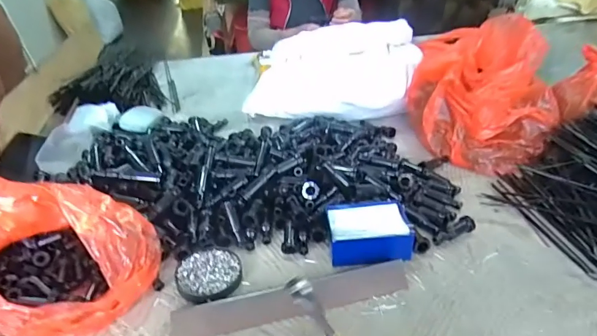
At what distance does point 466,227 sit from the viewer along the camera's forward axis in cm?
60.0

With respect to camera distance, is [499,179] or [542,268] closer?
[542,268]

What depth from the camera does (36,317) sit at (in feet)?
1.43

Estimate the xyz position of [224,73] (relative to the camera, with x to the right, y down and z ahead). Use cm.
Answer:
(-23.1, -29.6, 129.0)

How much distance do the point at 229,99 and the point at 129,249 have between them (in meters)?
0.66

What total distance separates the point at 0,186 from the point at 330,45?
2.177 feet

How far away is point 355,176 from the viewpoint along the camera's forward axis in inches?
25.05

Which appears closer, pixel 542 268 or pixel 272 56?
pixel 542 268

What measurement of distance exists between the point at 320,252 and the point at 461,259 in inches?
7.58

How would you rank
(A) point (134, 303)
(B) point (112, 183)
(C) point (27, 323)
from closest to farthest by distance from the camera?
(C) point (27, 323) → (A) point (134, 303) → (B) point (112, 183)

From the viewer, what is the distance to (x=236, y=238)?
1.971 ft

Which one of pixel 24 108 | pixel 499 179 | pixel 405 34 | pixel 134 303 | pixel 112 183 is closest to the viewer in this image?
pixel 134 303

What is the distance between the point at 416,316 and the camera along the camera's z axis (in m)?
0.48

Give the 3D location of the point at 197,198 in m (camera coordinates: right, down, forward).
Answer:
(-0.151, 0.045, 0.619)

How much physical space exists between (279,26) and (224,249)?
1392mm

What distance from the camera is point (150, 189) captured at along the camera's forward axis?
0.64 meters

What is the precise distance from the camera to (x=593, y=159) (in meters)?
0.67

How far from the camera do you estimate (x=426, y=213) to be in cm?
62.5

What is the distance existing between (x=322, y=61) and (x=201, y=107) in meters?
0.35

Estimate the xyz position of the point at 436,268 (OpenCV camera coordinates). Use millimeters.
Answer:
(183, 134, 548)

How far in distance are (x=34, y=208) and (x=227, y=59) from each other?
982mm

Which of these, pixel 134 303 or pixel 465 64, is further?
pixel 465 64

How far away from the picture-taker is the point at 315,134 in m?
0.78
